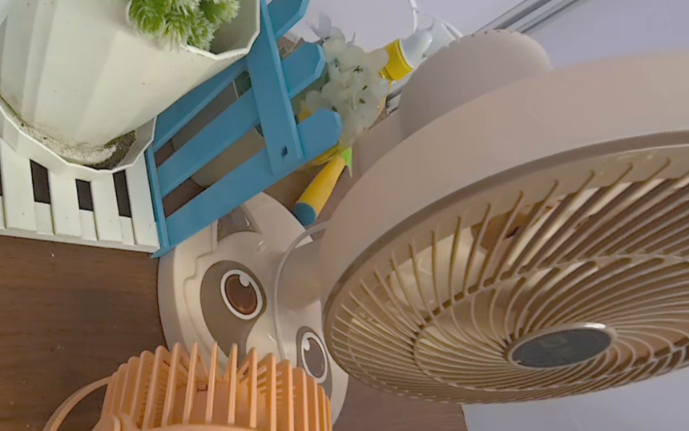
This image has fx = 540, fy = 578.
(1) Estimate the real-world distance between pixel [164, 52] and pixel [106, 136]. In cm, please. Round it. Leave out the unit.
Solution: 9
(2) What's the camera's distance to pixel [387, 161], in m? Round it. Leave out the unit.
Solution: 0.27
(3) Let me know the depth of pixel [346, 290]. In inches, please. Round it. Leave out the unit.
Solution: 11
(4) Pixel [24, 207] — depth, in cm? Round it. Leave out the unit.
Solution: 27
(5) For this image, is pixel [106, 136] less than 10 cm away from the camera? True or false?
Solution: false
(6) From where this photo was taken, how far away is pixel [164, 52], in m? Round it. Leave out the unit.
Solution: 0.24
